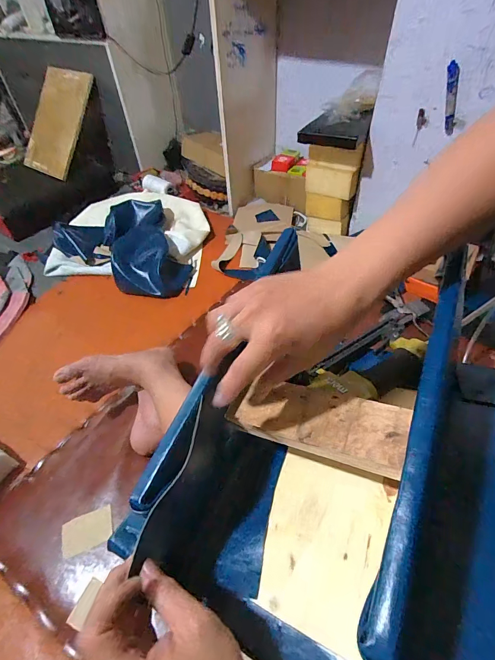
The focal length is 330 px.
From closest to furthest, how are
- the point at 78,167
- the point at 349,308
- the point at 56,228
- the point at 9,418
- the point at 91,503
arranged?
the point at 349,308 < the point at 91,503 < the point at 9,418 < the point at 56,228 < the point at 78,167

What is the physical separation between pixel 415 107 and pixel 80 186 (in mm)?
1263

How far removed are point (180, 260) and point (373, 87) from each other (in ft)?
2.245

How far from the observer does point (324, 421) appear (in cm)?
33.3

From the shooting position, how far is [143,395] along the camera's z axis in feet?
2.294

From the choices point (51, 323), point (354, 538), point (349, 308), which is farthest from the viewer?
point (51, 323)

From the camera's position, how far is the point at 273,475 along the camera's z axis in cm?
39.8

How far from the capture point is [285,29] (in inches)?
36.56

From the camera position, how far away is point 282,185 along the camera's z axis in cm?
118.2

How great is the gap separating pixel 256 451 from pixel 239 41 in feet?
3.530

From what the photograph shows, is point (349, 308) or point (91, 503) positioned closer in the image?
point (349, 308)

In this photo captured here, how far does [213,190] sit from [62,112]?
25.63 inches

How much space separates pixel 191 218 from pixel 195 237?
0.390ft

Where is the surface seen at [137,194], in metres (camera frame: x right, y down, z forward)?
(-0.398, -0.493, 1.213)

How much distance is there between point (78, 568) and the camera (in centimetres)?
55.9

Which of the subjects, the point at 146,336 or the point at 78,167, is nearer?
the point at 146,336

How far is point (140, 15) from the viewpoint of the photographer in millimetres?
1045

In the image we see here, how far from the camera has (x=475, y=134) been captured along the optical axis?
0.904 feet

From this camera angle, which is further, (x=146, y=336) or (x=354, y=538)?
(x=146, y=336)

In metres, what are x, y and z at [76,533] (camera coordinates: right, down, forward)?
(-0.298, 0.355, 0.581)

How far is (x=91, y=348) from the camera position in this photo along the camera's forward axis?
2.937 ft

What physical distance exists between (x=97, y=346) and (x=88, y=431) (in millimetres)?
260

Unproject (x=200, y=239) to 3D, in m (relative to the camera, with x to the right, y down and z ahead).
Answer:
(-0.154, -0.298, 1.099)
